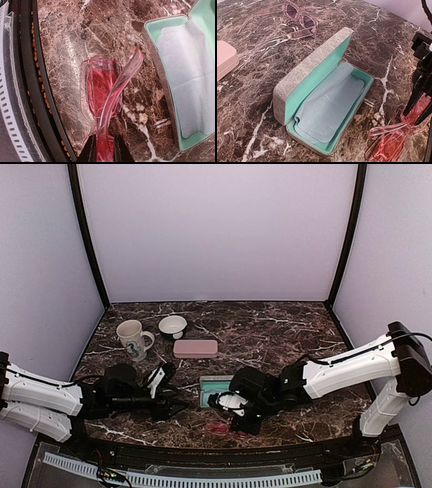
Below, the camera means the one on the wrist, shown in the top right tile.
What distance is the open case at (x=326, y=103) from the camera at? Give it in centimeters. Depth: 23.5 cm.
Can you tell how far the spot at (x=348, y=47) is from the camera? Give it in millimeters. It's roughly 349 mm from the lens.
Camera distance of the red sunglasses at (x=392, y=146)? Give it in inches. Estimated at 8.0 in.
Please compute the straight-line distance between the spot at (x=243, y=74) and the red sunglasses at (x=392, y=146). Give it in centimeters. Around 26.3 cm, point to point.
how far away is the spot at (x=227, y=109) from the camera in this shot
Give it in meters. It's about 0.209 m away.
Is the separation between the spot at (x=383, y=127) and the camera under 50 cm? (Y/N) Y
